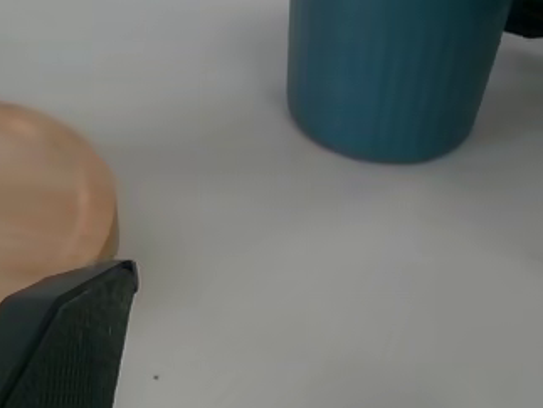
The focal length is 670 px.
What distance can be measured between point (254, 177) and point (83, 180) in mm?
56

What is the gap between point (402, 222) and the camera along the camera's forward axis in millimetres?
212

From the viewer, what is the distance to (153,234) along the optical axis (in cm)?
20.3

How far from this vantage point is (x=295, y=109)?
246 millimetres

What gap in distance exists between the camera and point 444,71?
0.696 ft

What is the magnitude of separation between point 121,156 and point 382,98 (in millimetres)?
91

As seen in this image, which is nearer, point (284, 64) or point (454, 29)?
point (454, 29)

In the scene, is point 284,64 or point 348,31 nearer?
point 348,31

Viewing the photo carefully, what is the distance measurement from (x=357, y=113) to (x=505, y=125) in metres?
0.073

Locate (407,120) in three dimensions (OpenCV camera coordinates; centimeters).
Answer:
(4.6, -2.8, 22.2)

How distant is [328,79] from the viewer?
0.223 m

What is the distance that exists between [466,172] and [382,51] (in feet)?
0.189

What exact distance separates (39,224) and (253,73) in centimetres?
12.2

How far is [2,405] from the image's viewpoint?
63mm

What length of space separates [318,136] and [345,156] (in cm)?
1.2

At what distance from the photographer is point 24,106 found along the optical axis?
228 millimetres

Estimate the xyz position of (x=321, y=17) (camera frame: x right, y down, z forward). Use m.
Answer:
(0.016, -0.059, 0.212)

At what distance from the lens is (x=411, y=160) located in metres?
0.234

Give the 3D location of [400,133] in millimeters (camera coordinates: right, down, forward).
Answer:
(44, -24, 226)

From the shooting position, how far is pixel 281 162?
0.234 meters
